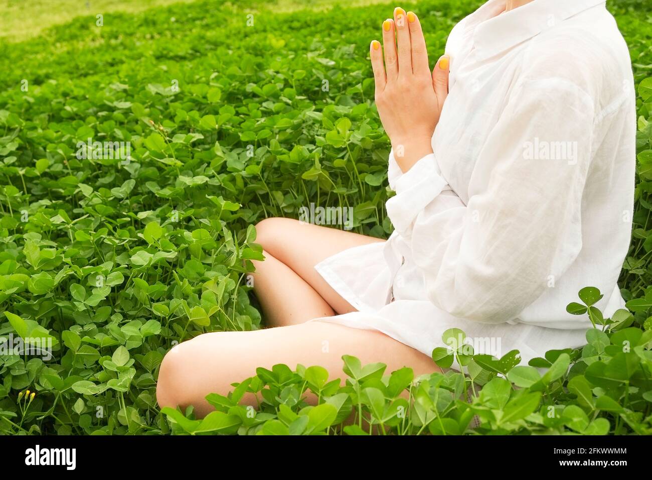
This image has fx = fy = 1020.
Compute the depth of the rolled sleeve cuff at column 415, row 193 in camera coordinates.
1.2 metres
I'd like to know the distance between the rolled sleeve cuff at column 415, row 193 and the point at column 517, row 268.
0.2 metres
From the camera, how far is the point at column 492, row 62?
1.2 metres
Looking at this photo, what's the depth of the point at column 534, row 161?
1.1 metres
